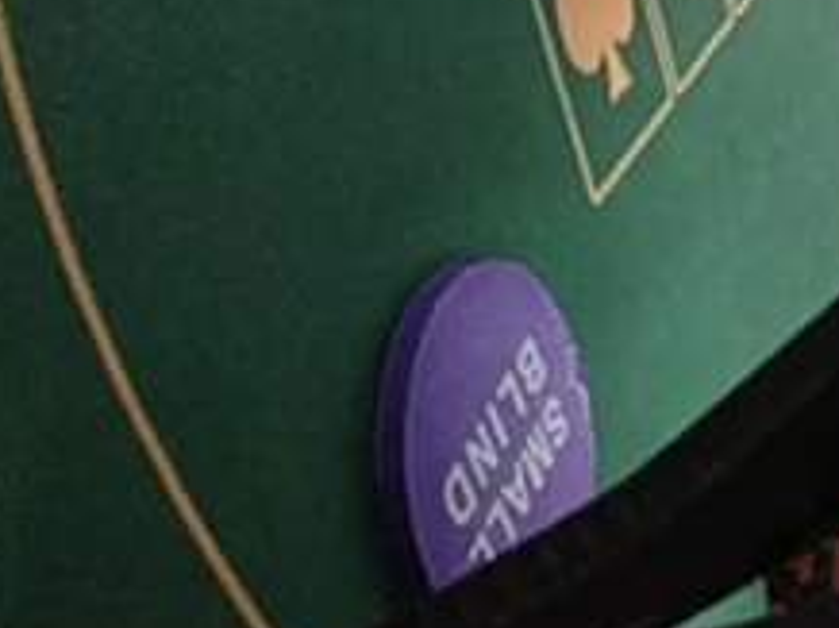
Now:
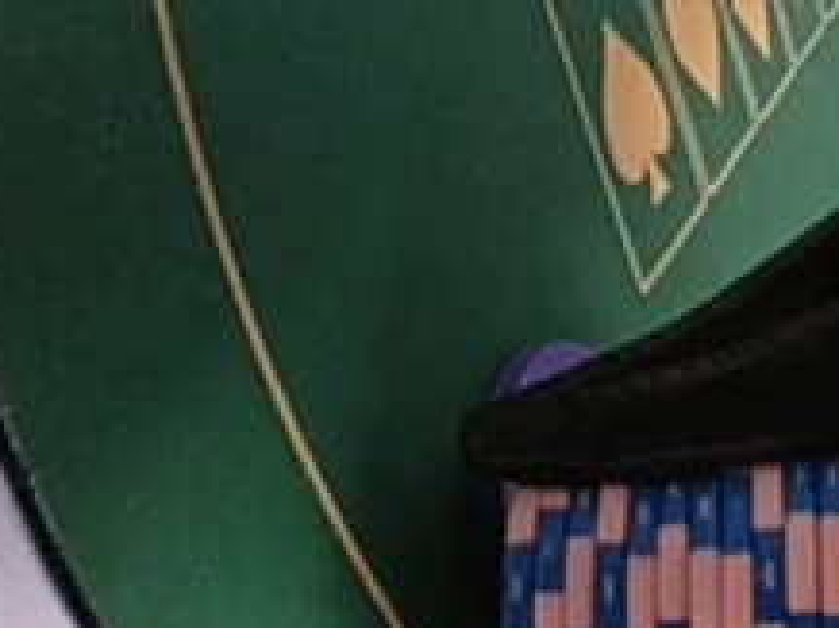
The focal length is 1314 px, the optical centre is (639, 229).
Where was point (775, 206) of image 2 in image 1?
[749, 111]
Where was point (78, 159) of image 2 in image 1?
out of view
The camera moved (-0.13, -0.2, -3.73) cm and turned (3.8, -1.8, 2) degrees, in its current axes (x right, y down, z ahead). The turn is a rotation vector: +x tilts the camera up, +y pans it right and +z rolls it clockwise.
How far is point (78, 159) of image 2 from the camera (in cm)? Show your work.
In image 1: out of view, so can't triangulate
Estimated depth ≈ 11.6 cm
